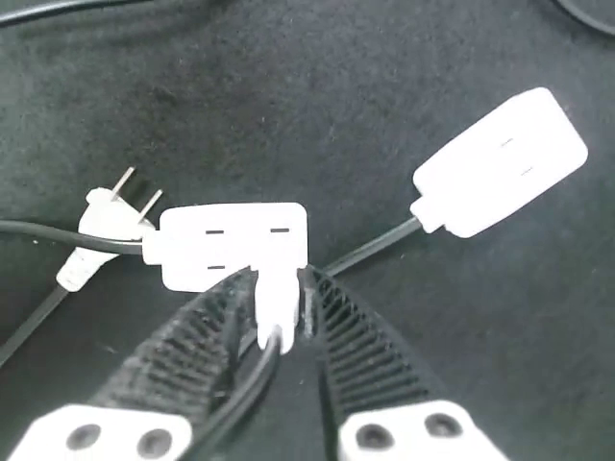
[request] Tell me if the spot at 389,208 is nearer to the camera than 10 inches.
[reply] yes
[request] Can you estimate how far the spot at 233,19 is from the spot at 389,208 (inches)? Tell me briefly.
[reply] ~3.5 inches
[request] Find out if the spot at 193,68 is farther than 10 inches from the camera
[reply] no
[request] For the log: distance between the spot at 574,334 and the spot at 251,89 (inches)? Tell me briefly.
[reply] Approximately 6.1 inches.
[request] how far away is the spot at 100,316 from the camera in this shot
Report lengths in inches. Tell me briefly.
[reply] About 6.5 inches from the camera.
